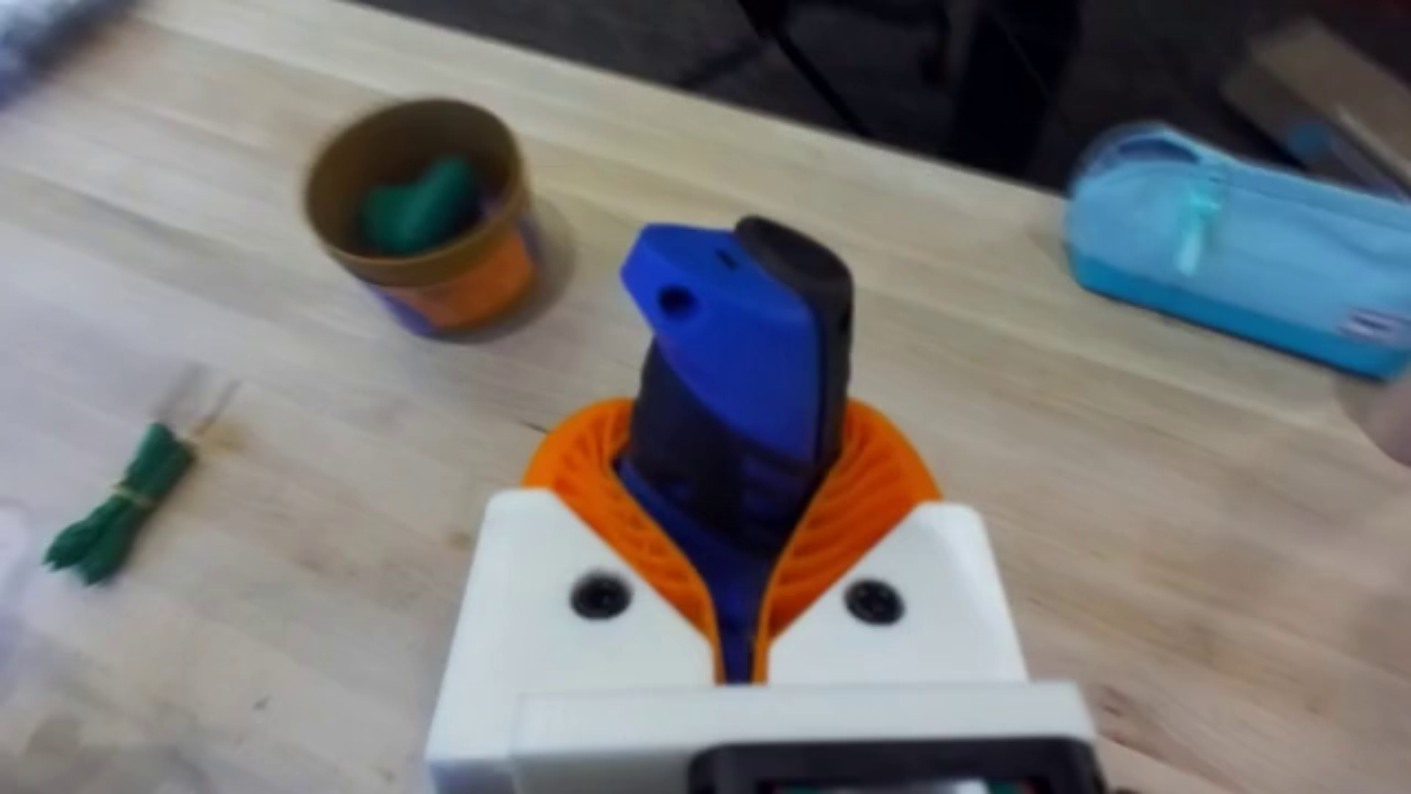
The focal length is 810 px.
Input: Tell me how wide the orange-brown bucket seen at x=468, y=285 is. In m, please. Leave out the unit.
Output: 0.128
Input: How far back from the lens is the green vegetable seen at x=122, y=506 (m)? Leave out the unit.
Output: 0.493
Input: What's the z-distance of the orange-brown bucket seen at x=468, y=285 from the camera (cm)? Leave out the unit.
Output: 50.6
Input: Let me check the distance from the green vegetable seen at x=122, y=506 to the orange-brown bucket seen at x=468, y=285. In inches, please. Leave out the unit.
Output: 9.8
